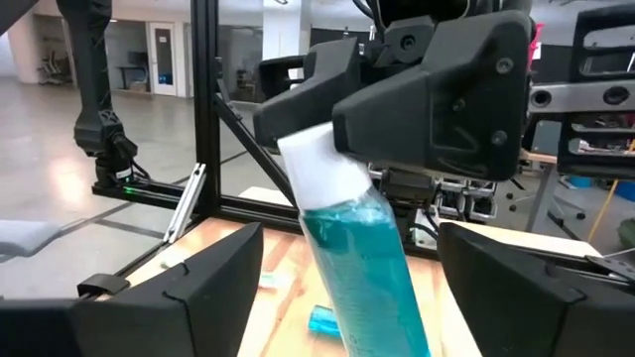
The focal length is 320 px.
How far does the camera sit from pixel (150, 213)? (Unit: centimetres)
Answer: 249 centimetres.
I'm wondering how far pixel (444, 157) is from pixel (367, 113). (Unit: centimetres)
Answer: 4 centimetres.
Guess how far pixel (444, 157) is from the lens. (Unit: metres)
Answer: 0.11 metres.
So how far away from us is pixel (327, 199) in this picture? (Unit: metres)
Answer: 0.08 metres.
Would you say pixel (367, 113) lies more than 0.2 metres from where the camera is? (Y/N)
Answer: N.
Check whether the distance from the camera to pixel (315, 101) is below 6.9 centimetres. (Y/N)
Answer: N.
